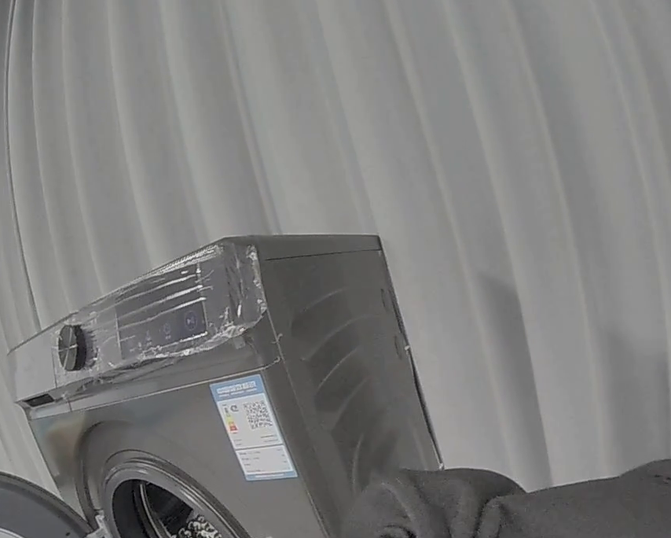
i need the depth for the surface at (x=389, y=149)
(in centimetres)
75.0
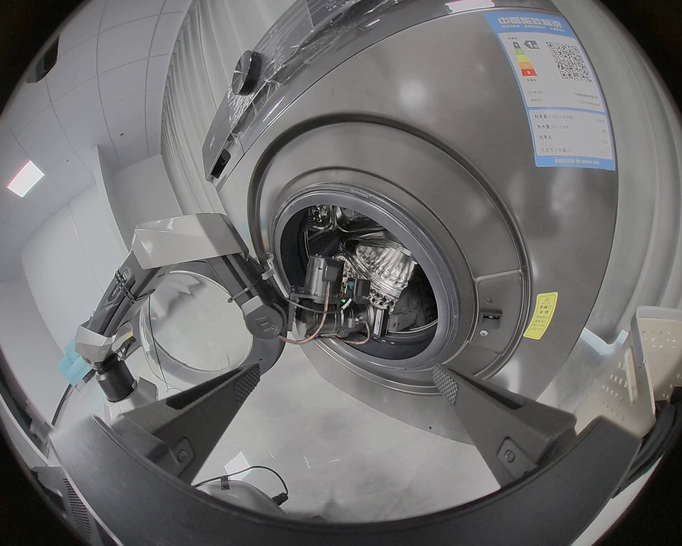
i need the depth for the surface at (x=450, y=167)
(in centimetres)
11.0
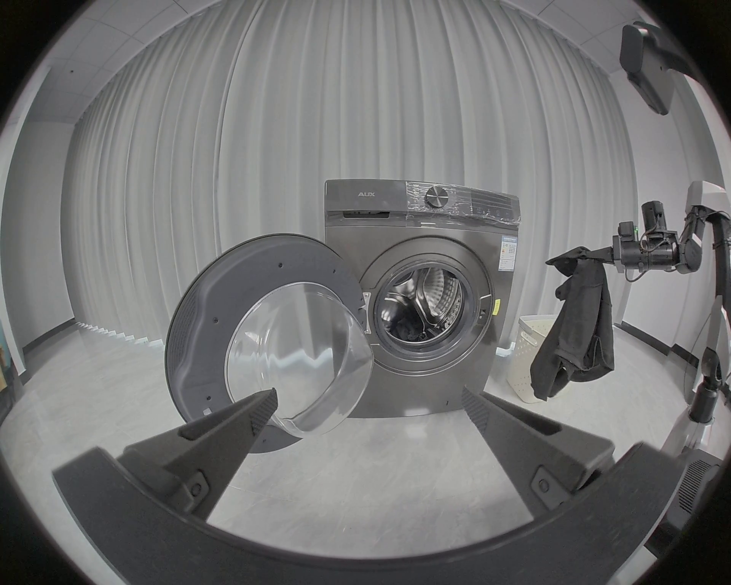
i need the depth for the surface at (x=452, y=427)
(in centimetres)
64.8
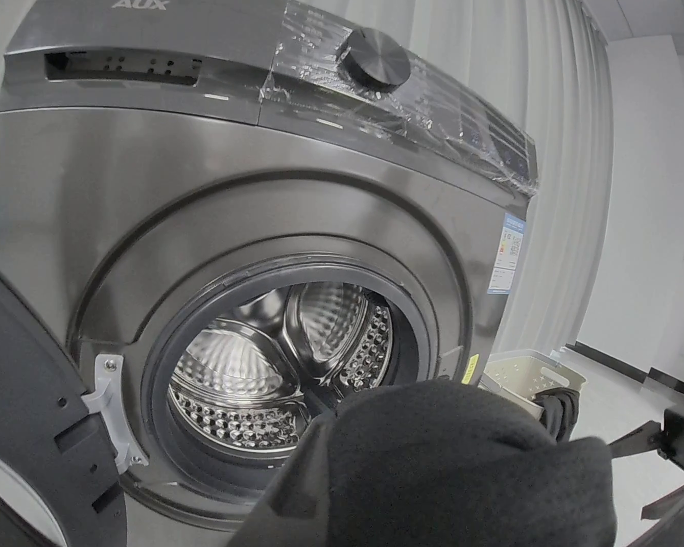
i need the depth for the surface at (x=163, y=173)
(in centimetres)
15.2
